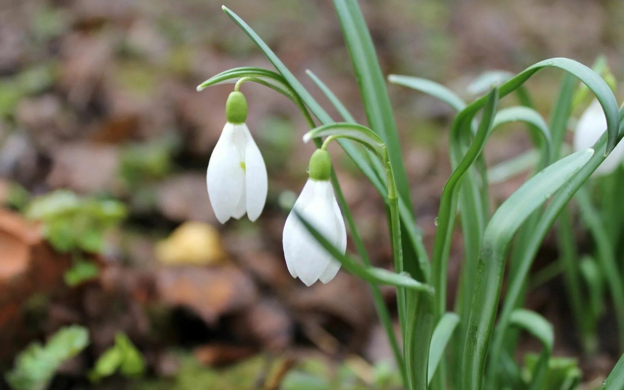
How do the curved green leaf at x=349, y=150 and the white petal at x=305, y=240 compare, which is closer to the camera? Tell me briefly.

The closer one is the white petal.

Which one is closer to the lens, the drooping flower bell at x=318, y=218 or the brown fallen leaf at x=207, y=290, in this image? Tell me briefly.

That's the drooping flower bell.

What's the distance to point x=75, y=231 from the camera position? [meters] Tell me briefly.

It's roughly 0.250 meters from the lens.

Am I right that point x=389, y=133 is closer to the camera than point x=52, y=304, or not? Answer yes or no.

yes

